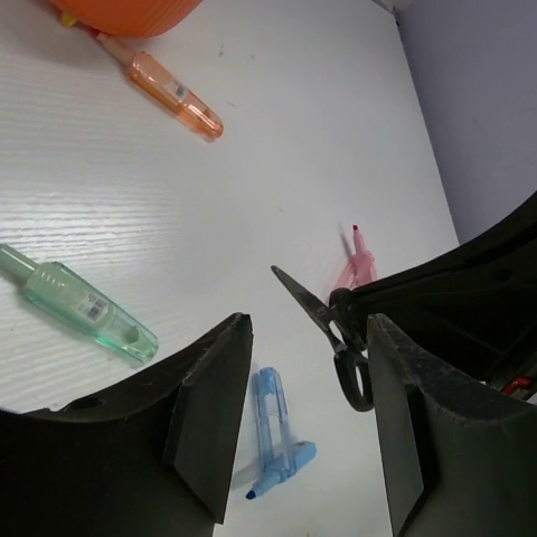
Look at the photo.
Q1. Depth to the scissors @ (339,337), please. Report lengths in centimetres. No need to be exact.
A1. It's about 20 centimetres away.

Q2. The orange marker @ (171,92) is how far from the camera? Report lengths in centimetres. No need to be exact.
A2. About 34 centimetres from the camera.

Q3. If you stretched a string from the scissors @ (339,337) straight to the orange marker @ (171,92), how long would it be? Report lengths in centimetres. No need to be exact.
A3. It comes to 25 centimetres.

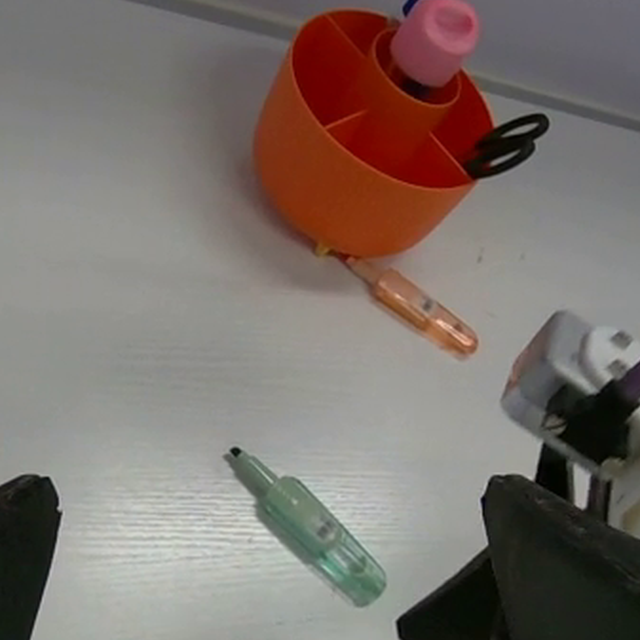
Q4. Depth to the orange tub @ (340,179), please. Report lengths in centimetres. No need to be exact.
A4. It's about 44 centimetres away.

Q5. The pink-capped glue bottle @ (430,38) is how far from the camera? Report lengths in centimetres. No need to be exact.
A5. About 41 centimetres from the camera.

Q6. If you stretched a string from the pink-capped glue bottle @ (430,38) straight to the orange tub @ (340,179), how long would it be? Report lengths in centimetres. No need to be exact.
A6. It comes to 9 centimetres.

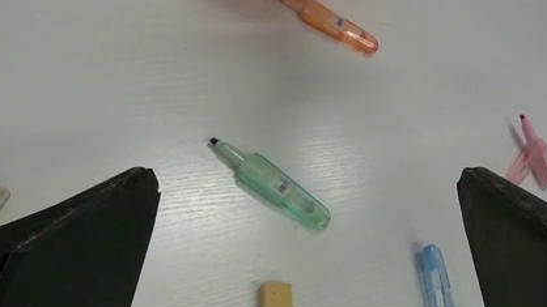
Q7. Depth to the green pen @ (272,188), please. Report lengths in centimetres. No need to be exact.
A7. It's about 41 centimetres away.

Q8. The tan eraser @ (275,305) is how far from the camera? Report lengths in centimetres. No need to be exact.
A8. About 37 centimetres from the camera.

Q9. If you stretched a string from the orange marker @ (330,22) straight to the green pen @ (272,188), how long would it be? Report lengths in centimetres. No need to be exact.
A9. It comes to 19 centimetres.

